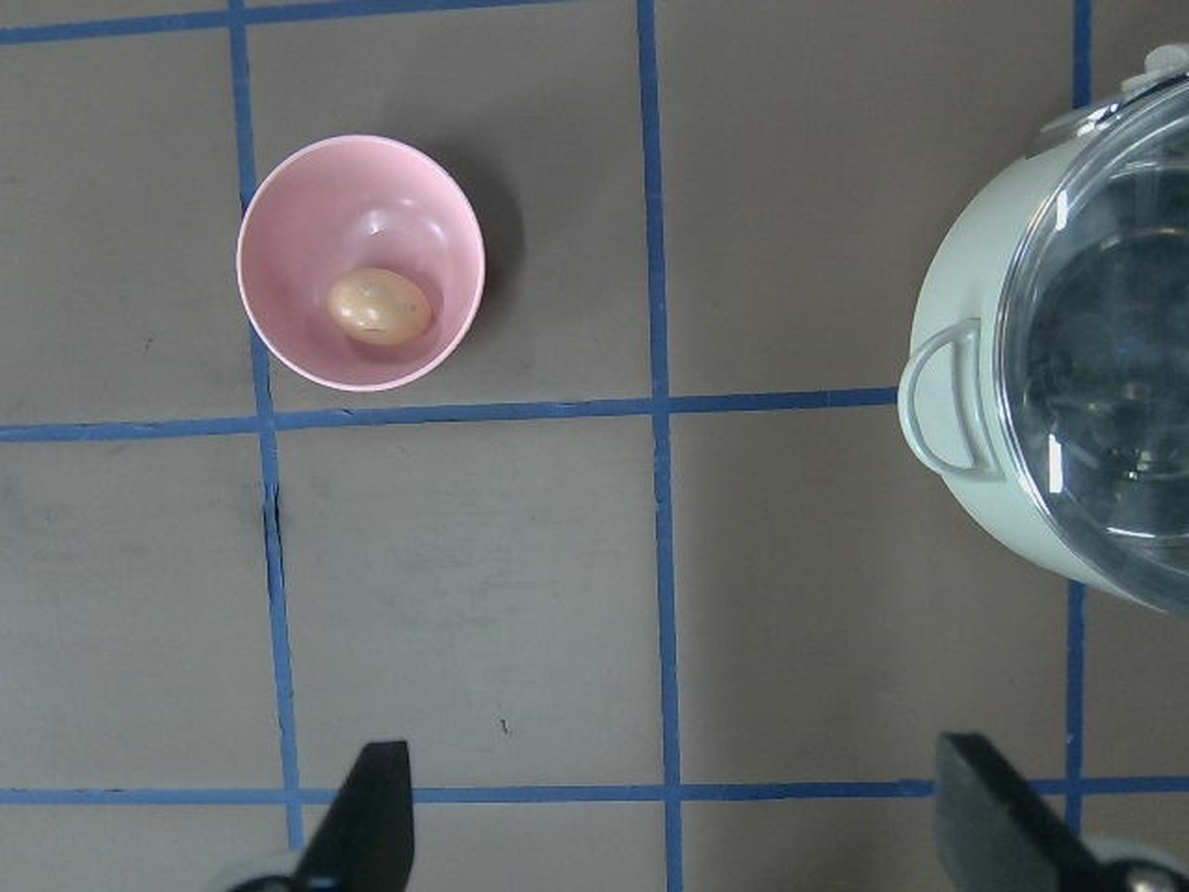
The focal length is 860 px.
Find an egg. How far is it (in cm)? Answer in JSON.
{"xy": [381, 311], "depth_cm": 47.4}
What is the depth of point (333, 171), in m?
0.471
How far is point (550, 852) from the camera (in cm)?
53.7
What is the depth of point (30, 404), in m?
0.534
